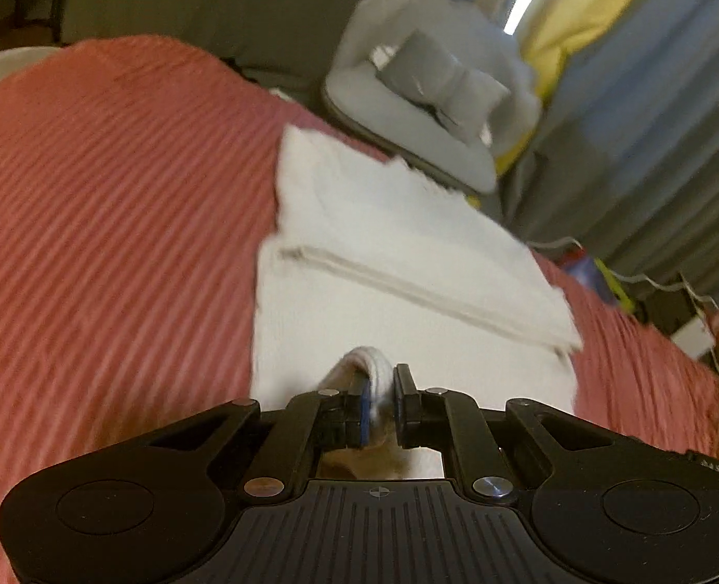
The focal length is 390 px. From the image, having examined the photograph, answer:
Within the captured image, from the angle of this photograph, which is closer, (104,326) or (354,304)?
(104,326)

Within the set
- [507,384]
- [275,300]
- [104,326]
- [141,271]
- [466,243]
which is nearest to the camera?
[104,326]

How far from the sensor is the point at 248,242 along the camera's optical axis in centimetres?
31.8

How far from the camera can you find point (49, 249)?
0.22 meters

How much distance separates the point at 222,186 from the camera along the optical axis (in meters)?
0.33

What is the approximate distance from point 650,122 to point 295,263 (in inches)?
49.05

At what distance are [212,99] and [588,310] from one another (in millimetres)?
640

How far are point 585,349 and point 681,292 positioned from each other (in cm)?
115.9

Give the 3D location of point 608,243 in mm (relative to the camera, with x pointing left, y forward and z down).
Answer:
(-941, 1246, -177)

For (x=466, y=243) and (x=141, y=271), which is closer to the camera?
(x=141, y=271)

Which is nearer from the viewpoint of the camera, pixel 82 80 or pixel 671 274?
pixel 82 80

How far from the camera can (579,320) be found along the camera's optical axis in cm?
53.7

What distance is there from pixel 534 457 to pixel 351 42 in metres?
0.89

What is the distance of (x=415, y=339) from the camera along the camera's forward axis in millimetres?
346

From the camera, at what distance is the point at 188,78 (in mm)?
401

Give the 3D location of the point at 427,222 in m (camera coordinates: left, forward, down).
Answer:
(-0.081, 0.458, -0.084)

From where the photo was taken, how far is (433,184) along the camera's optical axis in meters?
0.53

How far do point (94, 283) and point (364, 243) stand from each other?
243mm

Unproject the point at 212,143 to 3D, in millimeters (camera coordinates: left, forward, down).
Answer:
(151, 353, -149)

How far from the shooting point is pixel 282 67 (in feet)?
3.47

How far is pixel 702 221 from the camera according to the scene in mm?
1022

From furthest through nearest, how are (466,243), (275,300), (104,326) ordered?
1. (466,243)
2. (275,300)
3. (104,326)

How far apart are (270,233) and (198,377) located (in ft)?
0.48
